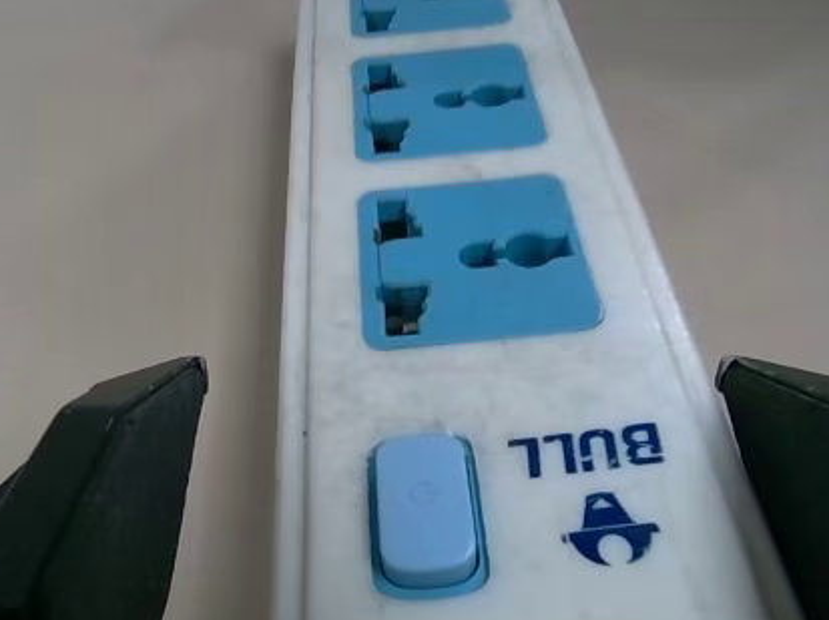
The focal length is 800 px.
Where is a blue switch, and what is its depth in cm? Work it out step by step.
Pixel: (424, 512)
Edge pixels: (415, 434), (433, 597)
Size in the image = sqrt((433 - 415)^2 + (597 - 434)^2) = 164 px
Physical size ≈ 1.9 cm
Depth = focal length * physical size / size in the image = 800 * 1.9 / 164 = 9.3 cm
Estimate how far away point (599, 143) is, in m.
0.132
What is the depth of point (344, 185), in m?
0.132
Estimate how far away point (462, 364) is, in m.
0.104
